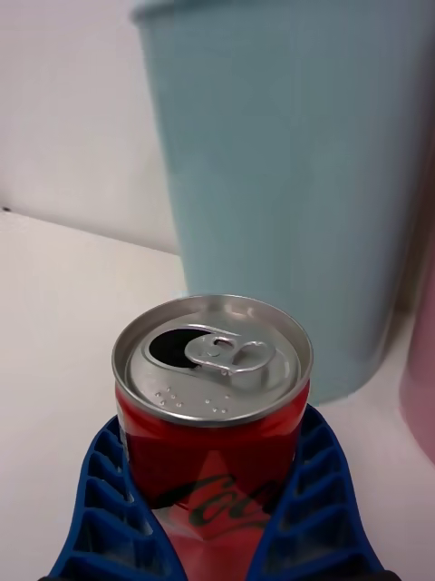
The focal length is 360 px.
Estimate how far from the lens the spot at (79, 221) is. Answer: ~537 mm.
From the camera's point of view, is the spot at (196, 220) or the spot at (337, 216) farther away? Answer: The spot at (196, 220).
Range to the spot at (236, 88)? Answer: ~139 mm.
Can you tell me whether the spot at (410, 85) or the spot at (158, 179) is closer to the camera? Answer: The spot at (410, 85).
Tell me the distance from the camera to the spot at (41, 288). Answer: ~409 mm.
